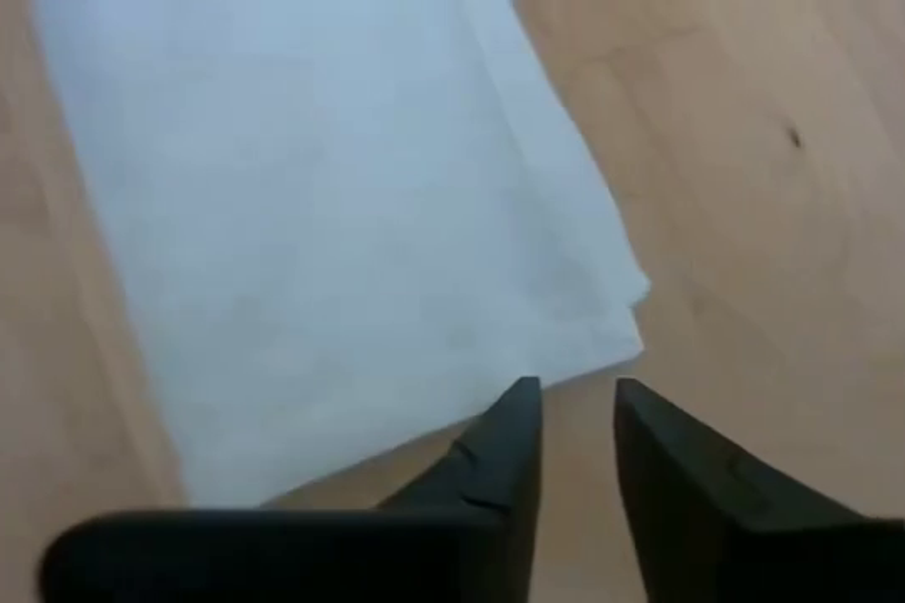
What's the horizontal offset of the white napkin at (354, 203) from the tool tip in this view? Answer: Left: 56 mm
How far does the TCP still need to travel forward to reach the level of the white napkin at (354, 203)? Answer: Around 45 mm
wrist cam says up or down from the gripper's centerline for the white napkin at (354, 203)? Answer: Up
